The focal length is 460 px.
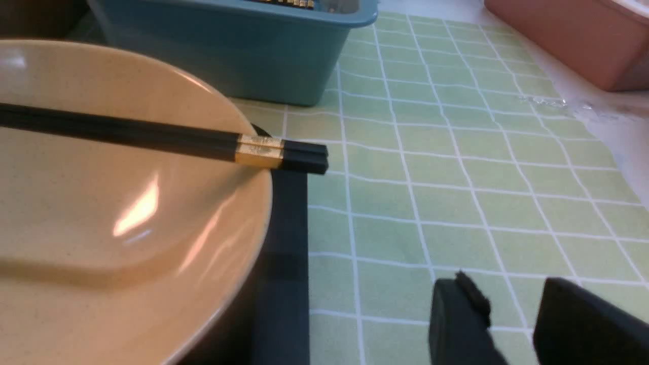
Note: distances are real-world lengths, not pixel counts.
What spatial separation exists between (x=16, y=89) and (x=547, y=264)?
316mm

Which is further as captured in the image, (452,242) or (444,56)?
(444,56)

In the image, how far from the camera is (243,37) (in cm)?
32.3

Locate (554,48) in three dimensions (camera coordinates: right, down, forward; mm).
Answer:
(268, -163, 535)

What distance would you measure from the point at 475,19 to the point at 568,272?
42.0cm

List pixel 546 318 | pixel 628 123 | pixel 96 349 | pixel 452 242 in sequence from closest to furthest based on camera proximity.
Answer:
pixel 546 318 < pixel 96 349 < pixel 452 242 < pixel 628 123

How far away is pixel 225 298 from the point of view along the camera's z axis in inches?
5.63

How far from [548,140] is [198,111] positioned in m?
0.311

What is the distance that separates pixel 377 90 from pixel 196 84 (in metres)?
0.237

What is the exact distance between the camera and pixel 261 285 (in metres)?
0.218

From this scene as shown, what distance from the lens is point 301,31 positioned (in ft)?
1.041

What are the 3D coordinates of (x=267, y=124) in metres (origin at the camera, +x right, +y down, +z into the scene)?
(-0.044, -0.051, 0.361)

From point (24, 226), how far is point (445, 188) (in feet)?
0.859

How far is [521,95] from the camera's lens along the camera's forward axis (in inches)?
18.03

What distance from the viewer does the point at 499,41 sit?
1.826 feet

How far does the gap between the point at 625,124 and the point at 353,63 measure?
0.877ft

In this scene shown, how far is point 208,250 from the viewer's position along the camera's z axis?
0.707 feet

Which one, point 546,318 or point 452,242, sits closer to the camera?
point 546,318

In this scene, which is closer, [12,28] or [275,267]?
[275,267]

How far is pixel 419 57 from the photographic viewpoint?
0.496 m

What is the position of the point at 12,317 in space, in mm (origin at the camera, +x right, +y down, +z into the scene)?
(-141, 58, 209)

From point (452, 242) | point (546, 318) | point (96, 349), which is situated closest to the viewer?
point (546, 318)

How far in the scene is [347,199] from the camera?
31.1 centimetres
